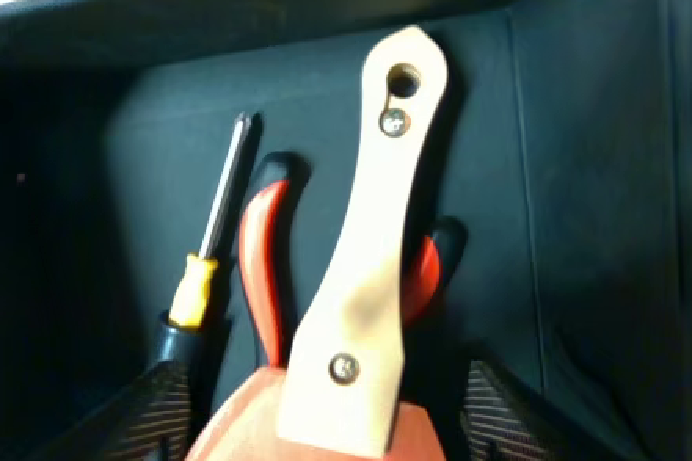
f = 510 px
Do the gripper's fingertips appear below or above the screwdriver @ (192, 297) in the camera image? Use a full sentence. In the camera image, the gripper's fingertips are below the screwdriver @ (192, 297).
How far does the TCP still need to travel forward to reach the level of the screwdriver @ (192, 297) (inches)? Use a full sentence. Along the gripper's pointing direction, the screwdriver @ (192, 297) lies ahead of the fingertips by 3.0 in.
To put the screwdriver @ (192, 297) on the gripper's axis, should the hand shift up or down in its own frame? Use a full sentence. For pointing at the screwdriver @ (192, 297), the required vertical shift in the gripper's own frame is down.
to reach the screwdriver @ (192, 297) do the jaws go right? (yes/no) no
